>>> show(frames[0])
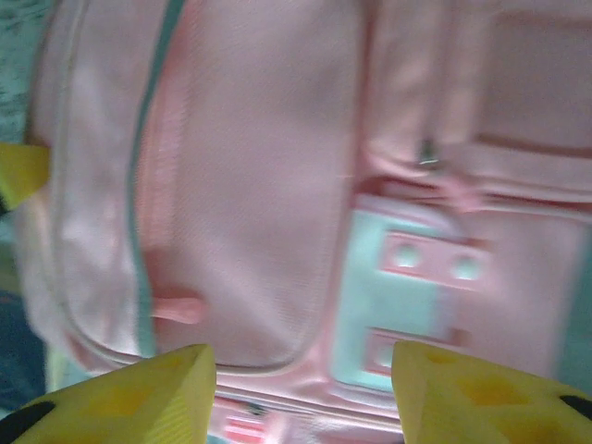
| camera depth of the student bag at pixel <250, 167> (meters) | 0.199 |
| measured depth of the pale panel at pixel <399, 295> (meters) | 0.188 |
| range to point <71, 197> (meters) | 0.197 |
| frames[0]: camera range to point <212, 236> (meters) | 0.200 |
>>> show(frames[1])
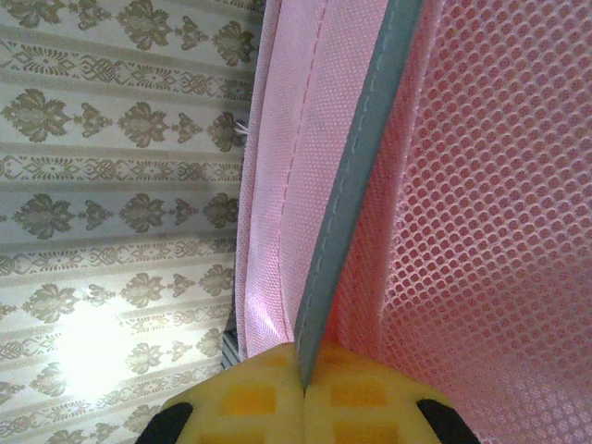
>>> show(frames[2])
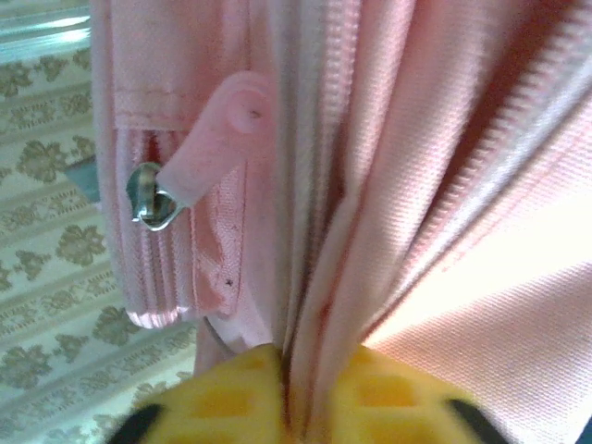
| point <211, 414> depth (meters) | 0.060 |
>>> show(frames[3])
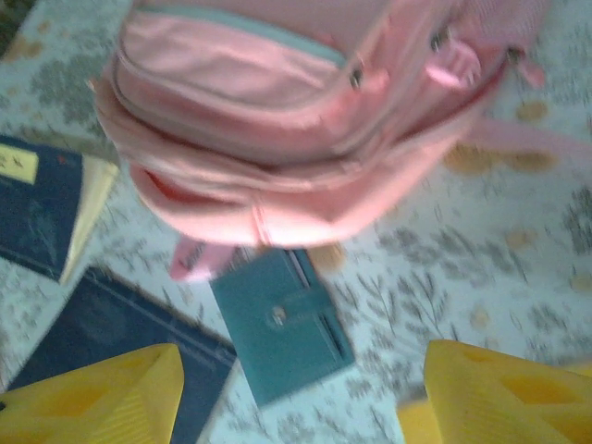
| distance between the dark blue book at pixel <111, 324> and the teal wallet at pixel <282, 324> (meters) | 0.163 |
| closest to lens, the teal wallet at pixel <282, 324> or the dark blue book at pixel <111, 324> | teal wallet |
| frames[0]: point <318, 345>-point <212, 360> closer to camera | point <212, 360> |
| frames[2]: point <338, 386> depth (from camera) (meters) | 0.068 |
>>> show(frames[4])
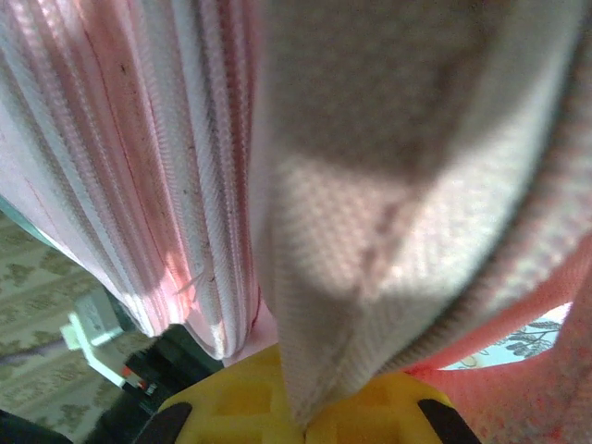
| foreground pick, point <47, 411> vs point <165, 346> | point <165, 346> |
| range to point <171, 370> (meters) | 0.257 |
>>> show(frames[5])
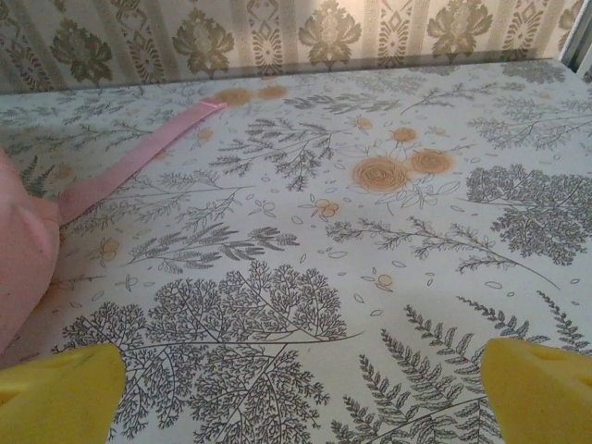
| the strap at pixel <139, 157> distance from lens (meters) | 0.301 |
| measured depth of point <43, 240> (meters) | 0.173 |
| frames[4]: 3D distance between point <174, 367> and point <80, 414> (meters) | 0.518 |
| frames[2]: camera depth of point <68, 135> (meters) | 0.570 |
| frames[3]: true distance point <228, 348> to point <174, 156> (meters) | 0.155 |
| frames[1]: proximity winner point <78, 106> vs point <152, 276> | point <78, 106> |
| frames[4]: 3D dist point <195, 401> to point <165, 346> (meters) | 0.226 |
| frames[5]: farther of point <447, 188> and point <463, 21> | point <463, 21> |
